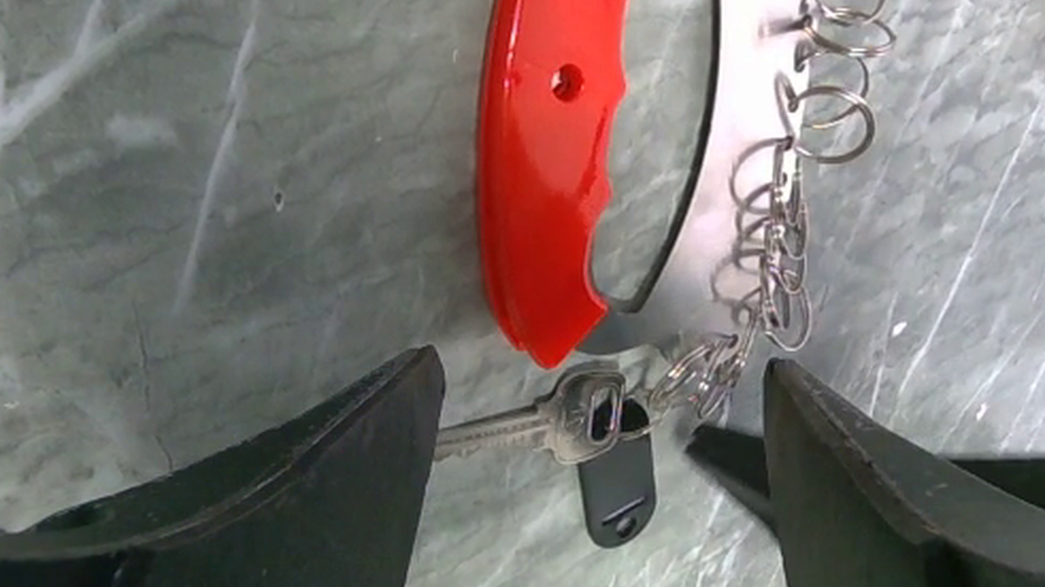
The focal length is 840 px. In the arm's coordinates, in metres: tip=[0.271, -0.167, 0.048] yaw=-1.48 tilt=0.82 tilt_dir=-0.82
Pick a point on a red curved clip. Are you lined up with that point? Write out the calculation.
Red curved clip: at (552, 69)
Spot straight below the gripper: (509, 311)
Error right in the picture ~ 0.012 m
Error up in the picture ~ 0.048 m
Picture right, in the arm's axes = (cos(yaw), sin(yaw)) = (cos(-1.48), sin(-1.48)) = (0.091, -0.996)
Picture up, in the arm's axes = (-sin(yaw), cos(yaw)) = (0.996, 0.091)
Move = error right * picture right + error up * picture up = 0.012 * (0.091, -0.996) + 0.048 * (0.996, 0.091) = (0.049, -0.008) m
New position = tip + move = (0.271, -0.167) + (0.049, -0.008) = (0.320, -0.175) m
Length of the move = sqrt(0.049**2 + (-0.008)**2) = 0.050 m
Lined up (within 0.02 m)? 0.050 >= 0.02, so no
